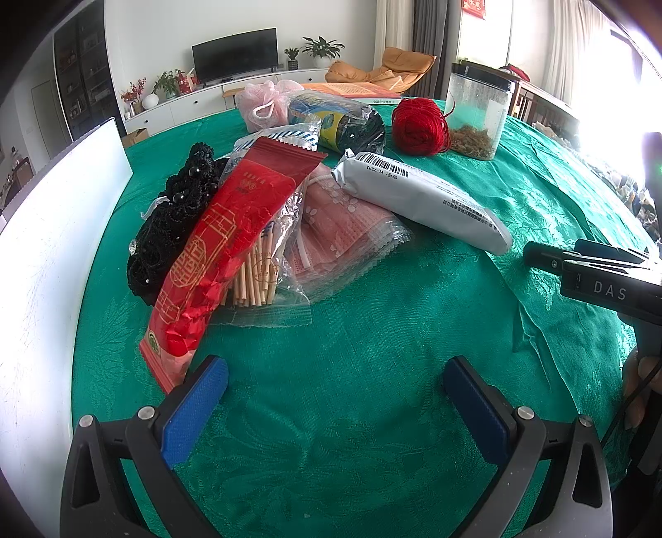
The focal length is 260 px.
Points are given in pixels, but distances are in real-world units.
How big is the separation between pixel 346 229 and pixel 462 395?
0.10 metres

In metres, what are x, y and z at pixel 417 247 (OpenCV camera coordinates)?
(0.054, -0.024, 0.160)

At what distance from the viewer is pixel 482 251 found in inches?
6.24

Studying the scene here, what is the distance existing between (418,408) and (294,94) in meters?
0.33

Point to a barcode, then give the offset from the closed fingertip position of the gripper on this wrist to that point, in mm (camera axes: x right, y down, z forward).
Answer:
(385, 164), offset (30, -106, 7)

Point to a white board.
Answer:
[54, 257]

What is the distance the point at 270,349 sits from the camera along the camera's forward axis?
118 millimetres

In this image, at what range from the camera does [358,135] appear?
0.681ft

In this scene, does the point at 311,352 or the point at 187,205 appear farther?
the point at 311,352

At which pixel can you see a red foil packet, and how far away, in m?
[223, 252], 0.097 m

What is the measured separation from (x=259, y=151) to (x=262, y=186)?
0.074 feet

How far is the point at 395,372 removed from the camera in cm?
11.1

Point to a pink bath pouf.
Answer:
(265,101)

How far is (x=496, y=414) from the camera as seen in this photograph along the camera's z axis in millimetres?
63

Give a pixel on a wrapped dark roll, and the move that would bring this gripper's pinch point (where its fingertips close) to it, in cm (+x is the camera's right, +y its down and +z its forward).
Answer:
(343,123), offset (0.7, -17.6, 6.2)

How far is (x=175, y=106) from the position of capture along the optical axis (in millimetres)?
1728

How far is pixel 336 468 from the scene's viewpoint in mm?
85

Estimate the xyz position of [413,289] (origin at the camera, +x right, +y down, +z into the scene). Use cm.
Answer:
(4.4, 0.3, 14.0)

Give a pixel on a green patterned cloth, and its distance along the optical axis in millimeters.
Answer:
(352, 392), 106 millimeters

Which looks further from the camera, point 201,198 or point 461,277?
point 461,277

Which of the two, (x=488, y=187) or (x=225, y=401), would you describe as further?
(x=488, y=187)

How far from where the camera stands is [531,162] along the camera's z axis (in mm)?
293

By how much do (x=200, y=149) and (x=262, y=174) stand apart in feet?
0.12
